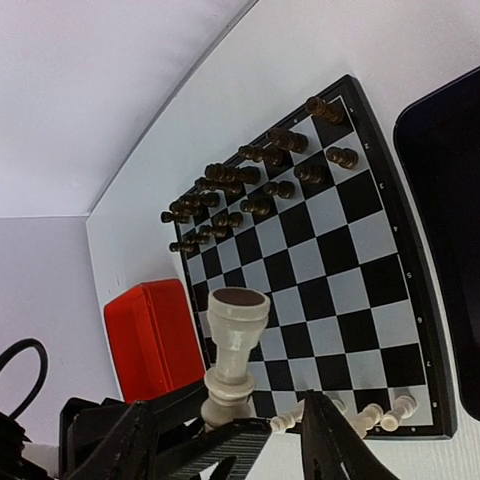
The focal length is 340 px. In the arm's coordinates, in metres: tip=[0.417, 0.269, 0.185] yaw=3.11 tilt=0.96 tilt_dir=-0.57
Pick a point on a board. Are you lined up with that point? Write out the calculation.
Board: at (348, 301)
Where the gripper would land if lowered straight down: (245, 408)
Gap right in the image ≈ -0.063 m (as if seen from straight overhead; perspective puts the point's pixel right of the landing spot)
Gap up in the image ≈ -0.001 m
Image right, in the arm's axes = (cos(yaw), sin(yaw)) = (cos(3.11), sin(3.11)) = (-1.000, 0.032)
Image up, in the arm's axes = (-sin(yaw), cos(yaw)) = (-0.032, -1.000)
Move = gap right × image right + gap up × image up = -0.063 × (-1.000, 0.032) + (-0.001) × (-0.032, -1.000) = (0.063, -0.001) m
Target = tip + move = (0.417, 0.269) + (0.063, -0.001) = (0.480, 0.268) m
Distance to move = √(0.063² + (-0.001)²) = 0.063 m
Lined up (within 0.02 m)? 0.063 ≥ 0.02, so no
